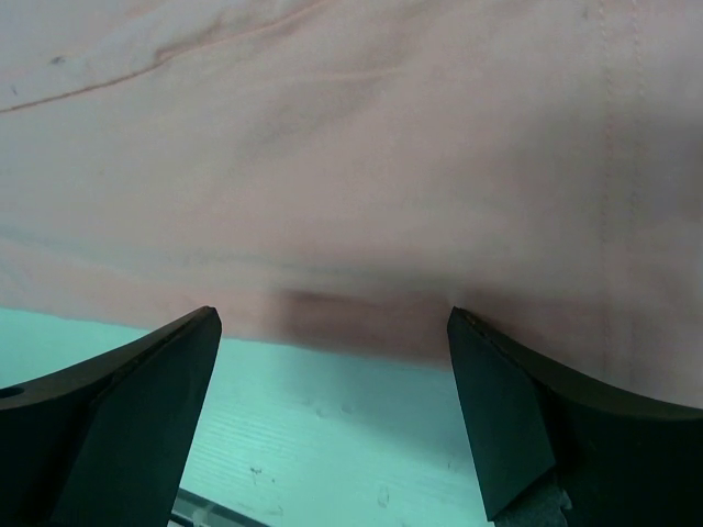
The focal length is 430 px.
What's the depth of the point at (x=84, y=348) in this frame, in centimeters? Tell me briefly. Seen from the camera, the point at (x=84, y=348) lies at a depth of 27.2 cm.
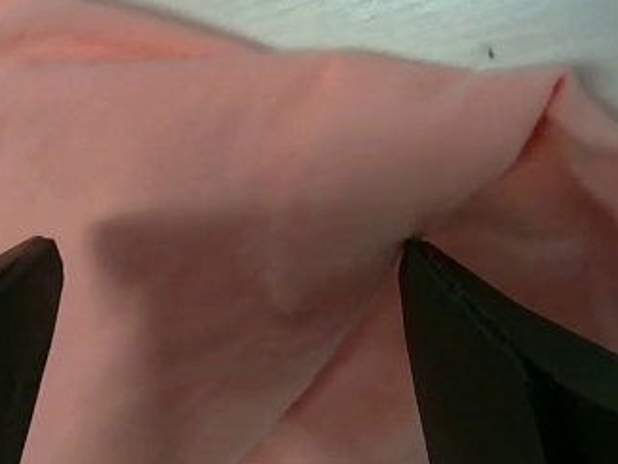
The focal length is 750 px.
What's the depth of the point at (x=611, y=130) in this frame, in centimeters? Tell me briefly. Seen from the camera, the point at (x=611, y=130) lies at a depth of 13.2 cm.
